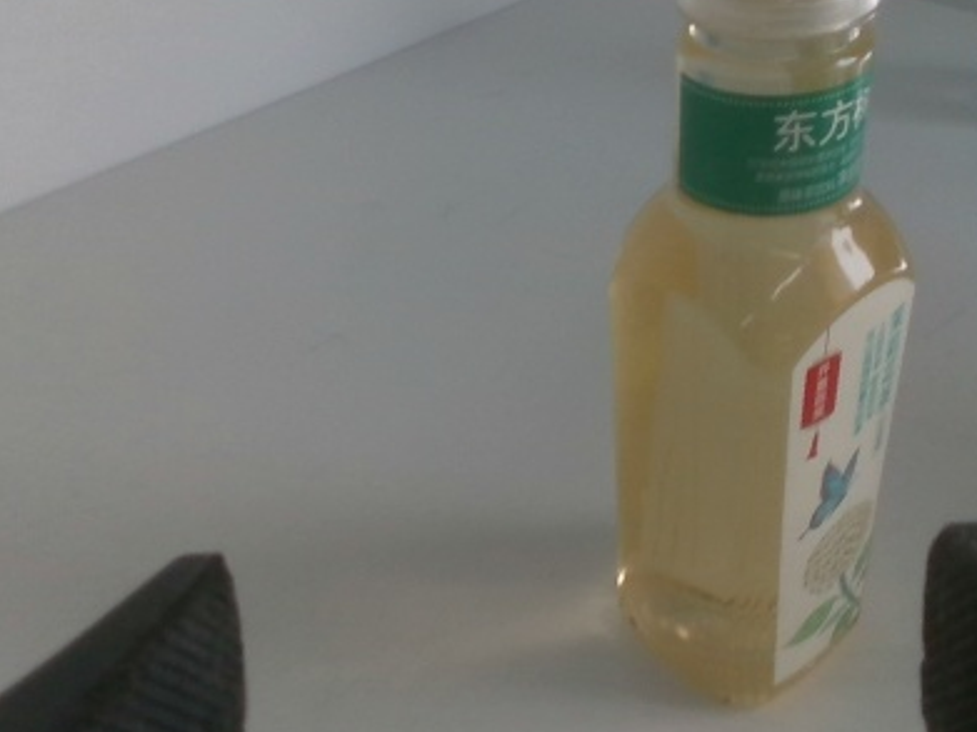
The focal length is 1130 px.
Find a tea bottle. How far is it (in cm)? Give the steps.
Location: (760, 333)
Opposite edges: (610, 294), (913, 294)
Span in pixels = 913 - 610 = 303 px
Physical span ≈ 6.7 cm
Depth = focal length × physical span / span in pixels = 1130 × 6.7 / 303 = 25.0 cm
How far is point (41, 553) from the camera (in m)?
0.37
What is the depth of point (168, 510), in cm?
38.4
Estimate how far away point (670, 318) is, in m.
0.25
